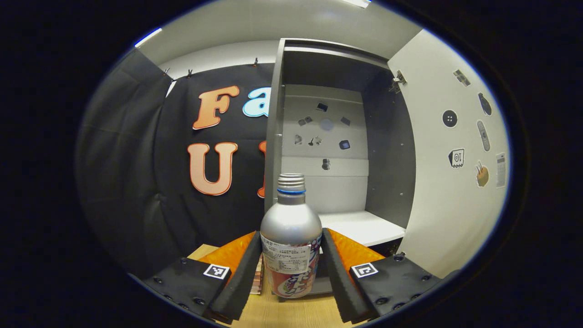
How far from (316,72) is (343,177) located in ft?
1.58

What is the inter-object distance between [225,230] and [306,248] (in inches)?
30.23

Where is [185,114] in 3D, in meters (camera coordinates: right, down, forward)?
(-0.659, -0.360, 0.670)

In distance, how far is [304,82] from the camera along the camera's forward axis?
53.5 cm

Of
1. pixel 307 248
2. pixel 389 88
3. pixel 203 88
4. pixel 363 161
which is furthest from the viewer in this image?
pixel 203 88

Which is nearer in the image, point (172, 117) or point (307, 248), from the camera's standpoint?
point (307, 248)

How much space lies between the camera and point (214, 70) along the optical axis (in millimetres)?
710

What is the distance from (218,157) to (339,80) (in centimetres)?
68.7

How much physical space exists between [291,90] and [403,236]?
2.415 ft

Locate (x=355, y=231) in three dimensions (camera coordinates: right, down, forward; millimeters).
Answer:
(172, 199, 323)

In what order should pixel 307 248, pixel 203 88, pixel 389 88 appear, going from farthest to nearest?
1. pixel 203 88
2. pixel 389 88
3. pixel 307 248

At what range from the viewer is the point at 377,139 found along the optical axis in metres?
0.50

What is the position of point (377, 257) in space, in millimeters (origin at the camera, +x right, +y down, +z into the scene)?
(65, 79, 74)

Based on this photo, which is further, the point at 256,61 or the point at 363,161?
the point at 256,61

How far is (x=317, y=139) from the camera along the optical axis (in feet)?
1.88

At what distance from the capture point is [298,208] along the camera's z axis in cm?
11.9

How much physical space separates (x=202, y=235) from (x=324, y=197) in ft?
2.59

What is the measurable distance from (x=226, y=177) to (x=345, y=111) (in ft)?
2.15

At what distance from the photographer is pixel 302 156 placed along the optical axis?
564 millimetres

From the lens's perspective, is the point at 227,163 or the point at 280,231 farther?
the point at 227,163

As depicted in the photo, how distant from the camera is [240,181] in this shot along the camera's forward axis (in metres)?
0.66

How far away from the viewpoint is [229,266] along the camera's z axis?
72 millimetres

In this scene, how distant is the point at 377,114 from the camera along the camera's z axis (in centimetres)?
47.5
